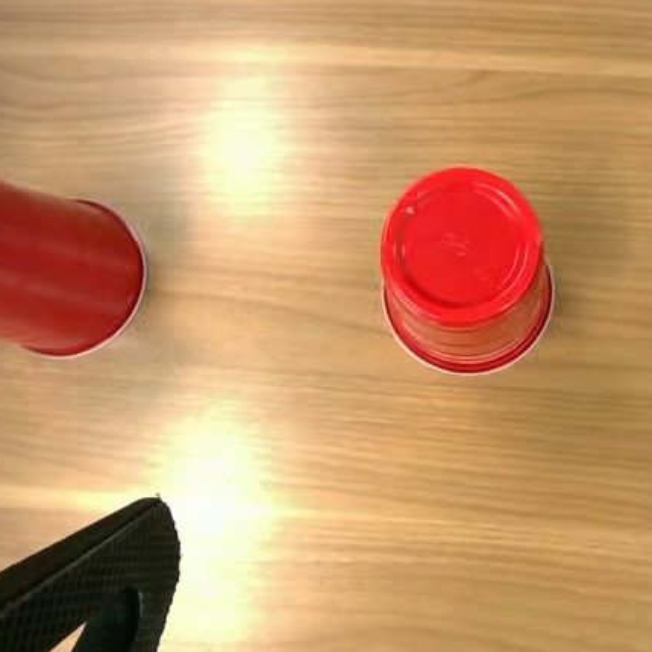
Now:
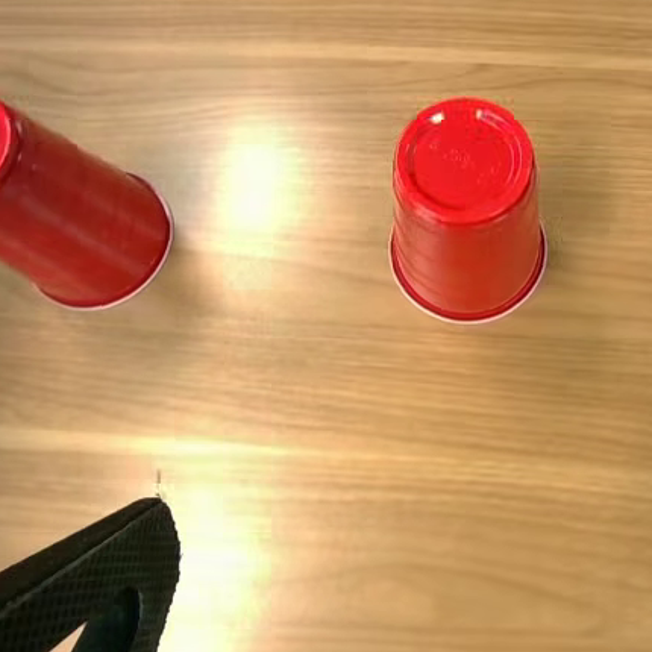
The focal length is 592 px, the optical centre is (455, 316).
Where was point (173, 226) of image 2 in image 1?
[147, 263]
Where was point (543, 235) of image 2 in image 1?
[550, 278]
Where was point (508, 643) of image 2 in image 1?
out of view
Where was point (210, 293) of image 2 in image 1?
[189, 339]
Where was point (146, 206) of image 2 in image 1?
[116, 244]
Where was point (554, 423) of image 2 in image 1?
[558, 483]
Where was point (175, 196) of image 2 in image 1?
[146, 229]
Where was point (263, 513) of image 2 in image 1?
[256, 575]
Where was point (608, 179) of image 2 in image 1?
[623, 210]
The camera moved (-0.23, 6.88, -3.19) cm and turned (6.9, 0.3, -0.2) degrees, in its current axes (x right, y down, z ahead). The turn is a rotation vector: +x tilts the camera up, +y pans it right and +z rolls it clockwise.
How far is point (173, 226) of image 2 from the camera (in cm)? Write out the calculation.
Same point in image 1: (147, 263)
Lens distortion: small
With the camera's turn undone = (147, 263) rotated by (-6.9, -0.3, 0.2) degrees = (144, 333)
Disparity in y = 333 − 226 = 107 px
Pixels from centre = 333 − 316 = 17 px
Depth = (focal length × move down − pixels from centre × move ahead) ÷ disparity = (592 × 6.88 − 17 × (-3.19)) ÷ 107 = (4072.96 − (-54.23)) ÷ 107 = 4127.19 ÷ 107 = 38.6 cm
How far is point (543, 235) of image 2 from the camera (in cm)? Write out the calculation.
Same point in image 1: (550, 278)
Lens distortion: small
With the camera's turn undone = (550, 278) rotated by (-6.9, -0.3, 0.2) degrees = (547, 350)
Disparity in y = 350 − 235 = 115 px
Pixels from centre = 350 − 316 = 34 px
Depth = (focal length × move down − pixels from centre × move ahead) ÷ disparity = (592 × 6.88 − 34 × (-3.19)) ÷ 115 = (4072.96 − (-108.46)) ÷ 115 = 4181.42 ÷ 115 = 36.4 cm
